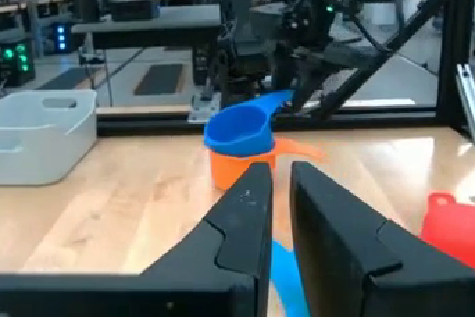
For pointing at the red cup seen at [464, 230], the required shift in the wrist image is down.
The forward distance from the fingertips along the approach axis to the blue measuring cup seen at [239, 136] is 40.3 cm.
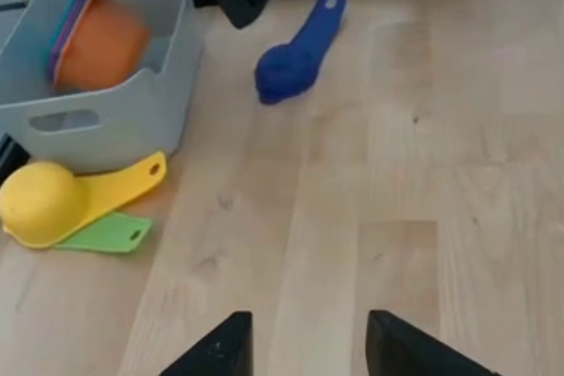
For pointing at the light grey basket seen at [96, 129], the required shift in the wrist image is up.
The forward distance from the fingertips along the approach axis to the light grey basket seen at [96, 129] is 29.2 cm.
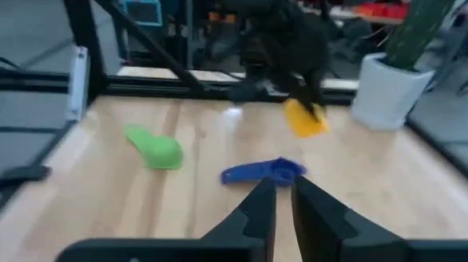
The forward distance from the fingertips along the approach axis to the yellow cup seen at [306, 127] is 25.2 cm.
